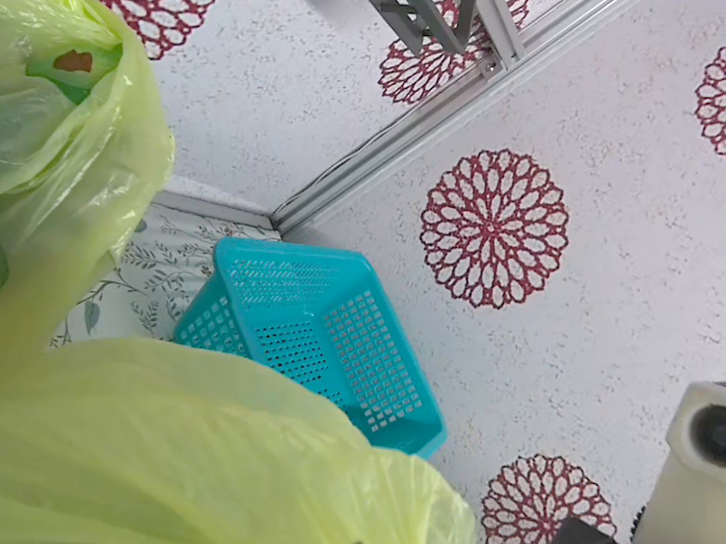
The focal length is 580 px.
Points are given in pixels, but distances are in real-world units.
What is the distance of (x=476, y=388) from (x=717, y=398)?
60.3 centimetres

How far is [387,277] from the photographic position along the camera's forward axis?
855 mm

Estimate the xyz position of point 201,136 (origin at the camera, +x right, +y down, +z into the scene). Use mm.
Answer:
(-176, -139, 643)

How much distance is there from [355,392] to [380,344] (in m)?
0.071

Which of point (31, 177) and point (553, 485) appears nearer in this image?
point (31, 177)

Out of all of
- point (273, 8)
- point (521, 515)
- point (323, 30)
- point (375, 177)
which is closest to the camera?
point (273, 8)

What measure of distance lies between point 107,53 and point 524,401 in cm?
65.8

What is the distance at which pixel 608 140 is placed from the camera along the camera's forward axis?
2.353ft

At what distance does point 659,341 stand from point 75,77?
2.220ft

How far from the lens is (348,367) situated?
80.4 centimetres

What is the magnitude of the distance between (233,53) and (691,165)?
0.537 meters

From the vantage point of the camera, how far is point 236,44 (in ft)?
1.783

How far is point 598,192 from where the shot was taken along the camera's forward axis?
0.723 meters

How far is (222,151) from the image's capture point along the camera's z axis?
26.90 inches

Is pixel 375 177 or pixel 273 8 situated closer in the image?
pixel 273 8

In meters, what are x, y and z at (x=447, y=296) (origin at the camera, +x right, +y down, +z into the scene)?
(0.120, 0.034, 0.815)

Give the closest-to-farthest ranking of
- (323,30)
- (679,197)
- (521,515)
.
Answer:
(323,30), (679,197), (521,515)

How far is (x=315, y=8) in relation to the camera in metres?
0.546

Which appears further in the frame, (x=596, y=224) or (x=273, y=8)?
(x=596, y=224)

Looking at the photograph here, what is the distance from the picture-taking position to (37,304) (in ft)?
0.861

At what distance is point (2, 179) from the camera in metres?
0.220

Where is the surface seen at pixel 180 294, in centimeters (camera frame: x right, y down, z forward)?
(-18.3, 2.2, 59.1)

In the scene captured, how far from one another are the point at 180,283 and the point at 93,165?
36.5 cm
